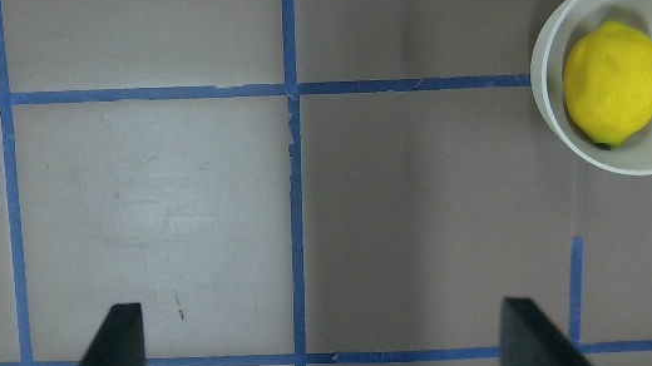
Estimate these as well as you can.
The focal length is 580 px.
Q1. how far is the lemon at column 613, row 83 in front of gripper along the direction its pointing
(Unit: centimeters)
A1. Roughly 27.1 cm

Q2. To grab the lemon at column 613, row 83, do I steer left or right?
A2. Right

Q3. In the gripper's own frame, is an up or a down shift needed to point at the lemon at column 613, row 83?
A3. Up

